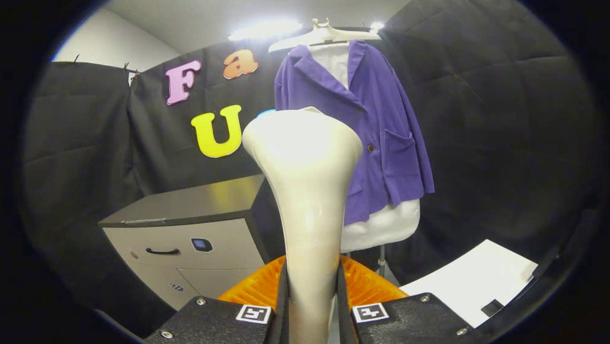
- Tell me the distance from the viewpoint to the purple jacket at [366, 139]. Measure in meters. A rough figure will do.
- roughly 0.49 m
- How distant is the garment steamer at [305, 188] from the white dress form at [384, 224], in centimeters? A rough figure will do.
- roughly 49 cm
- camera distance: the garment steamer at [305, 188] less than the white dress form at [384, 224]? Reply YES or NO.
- YES
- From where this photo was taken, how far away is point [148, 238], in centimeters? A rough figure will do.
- roughly 34 cm
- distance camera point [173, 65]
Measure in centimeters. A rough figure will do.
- roughly 94 cm
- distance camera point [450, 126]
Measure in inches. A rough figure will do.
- roughly 28 in
